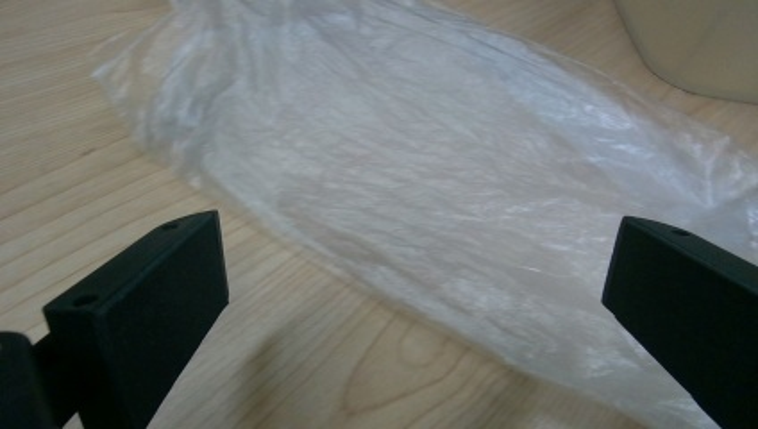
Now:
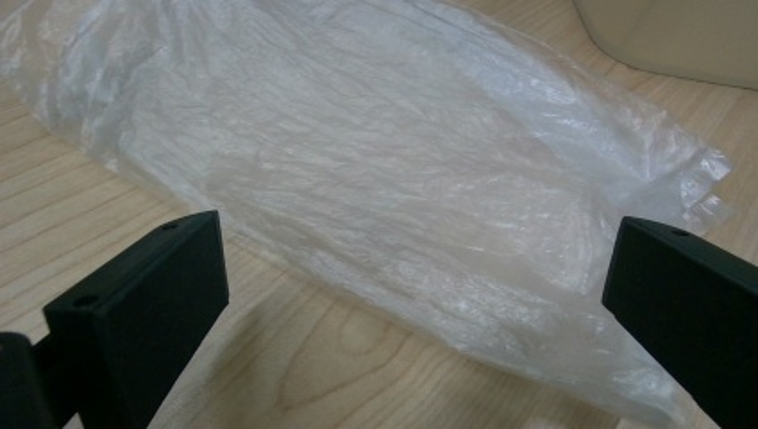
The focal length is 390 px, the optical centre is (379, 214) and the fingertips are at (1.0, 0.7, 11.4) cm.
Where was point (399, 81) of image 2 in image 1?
[454, 107]
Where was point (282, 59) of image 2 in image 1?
[345, 86]
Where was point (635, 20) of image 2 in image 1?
[693, 45]
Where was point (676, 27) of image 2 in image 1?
[739, 52]
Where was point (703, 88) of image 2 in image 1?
out of view
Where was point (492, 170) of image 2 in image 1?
[547, 194]
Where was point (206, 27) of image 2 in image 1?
[278, 59]
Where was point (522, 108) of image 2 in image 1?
[576, 133]
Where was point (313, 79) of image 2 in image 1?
[374, 105]
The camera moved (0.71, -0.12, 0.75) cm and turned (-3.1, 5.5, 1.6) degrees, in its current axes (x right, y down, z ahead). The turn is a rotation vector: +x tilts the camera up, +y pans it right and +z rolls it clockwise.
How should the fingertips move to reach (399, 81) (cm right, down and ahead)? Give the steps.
Same point in image 1: (454, 107)
Lens distortion: small, but the parallax is too slight for a reliable depth
Depth ≈ 16.7 cm
Right of the camera = (x - centre x) * depth / focal length = (399 - 379) * 16.7 / 390 = 0.9 cm
Down from the camera = (y - centre y) * depth / focal length = (81 - 214) * 16.7 / 390 = -5.7 cm
Offset = (right, down, depth) - fingertips = (0.9, -5.7, 16.7) - (1.0, 0.7, 11.4) = (-0.1, -6.4, 5.3) cm
If I closed now, would that point be between the fingertips? no
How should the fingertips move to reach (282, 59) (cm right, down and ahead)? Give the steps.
Same point in image 1: (345, 86)
Lens distortion: small
With the camera's turn undone = (345, 86) rotated by (3.1, -5.5, -1.6) degrees = (302, 62)
Parallax in x = 302 - 282 = 20 px
Pixels from centre = 302 - 379 = -77 px
Depth = (focal length * move right - pixels from centre * move ahead) / parallax = (390 * 0.71 - (-77) * 0.75) / 20 = (276.9 - (-57.75)) / 20 = 334.65 / 20 = 16.7 cm
Right of the camera = (x - centre x) * depth / focal length = (282 - 379) * 16.7 / 390 = -4.2 cm
Down from the camera = (y - centre y) * depth / focal length = (59 - 214) * 16.7 / 390 = -6.6 cm
Offset = (right, down, depth) - fingertips = (-4.2, -6.6, 16.7) - (1.0, 0.7, 11.4) = (-5.2, -7.3, 5.3) cm
If I closed now, would that point be between the fingertips? no
